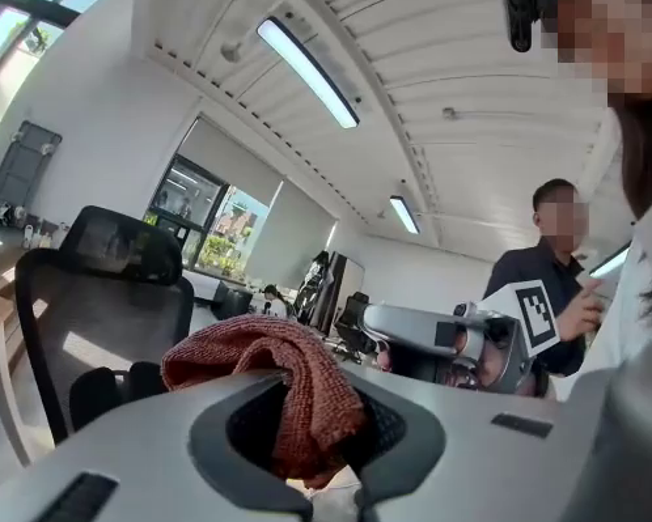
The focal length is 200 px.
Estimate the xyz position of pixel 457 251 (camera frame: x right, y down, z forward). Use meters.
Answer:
(2.727, -0.198, 3.749)

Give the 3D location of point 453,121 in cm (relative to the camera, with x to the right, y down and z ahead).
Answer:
(123.4, -132.7, 150.5)

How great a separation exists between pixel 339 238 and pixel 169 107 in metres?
4.047

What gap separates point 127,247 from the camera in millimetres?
389

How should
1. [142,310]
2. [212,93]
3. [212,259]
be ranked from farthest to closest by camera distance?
[212,259], [212,93], [142,310]

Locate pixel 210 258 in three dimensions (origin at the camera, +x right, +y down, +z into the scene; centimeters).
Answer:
(-187.0, -5.0, 289.2)

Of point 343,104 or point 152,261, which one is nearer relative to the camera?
point 152,261

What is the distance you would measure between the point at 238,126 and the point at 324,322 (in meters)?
4.077

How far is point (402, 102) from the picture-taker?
1.583 metres

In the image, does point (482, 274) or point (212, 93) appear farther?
point (482, 274)

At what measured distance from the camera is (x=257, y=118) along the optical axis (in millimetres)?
2550

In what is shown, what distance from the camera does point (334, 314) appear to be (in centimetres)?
428.5

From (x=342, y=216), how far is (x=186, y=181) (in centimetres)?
324.1

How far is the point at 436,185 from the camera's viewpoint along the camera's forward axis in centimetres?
252.5

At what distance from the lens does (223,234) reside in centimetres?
296.1

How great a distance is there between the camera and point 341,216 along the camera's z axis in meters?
4.543

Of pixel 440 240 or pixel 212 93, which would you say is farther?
pixel 440 240

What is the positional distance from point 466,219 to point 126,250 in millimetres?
3706

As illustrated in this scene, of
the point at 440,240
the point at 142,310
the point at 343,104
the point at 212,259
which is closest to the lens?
the point at 142,310

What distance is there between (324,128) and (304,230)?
2.048 metres

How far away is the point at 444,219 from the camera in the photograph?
10.123ft

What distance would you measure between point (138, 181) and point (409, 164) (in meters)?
3.380

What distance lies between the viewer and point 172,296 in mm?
513
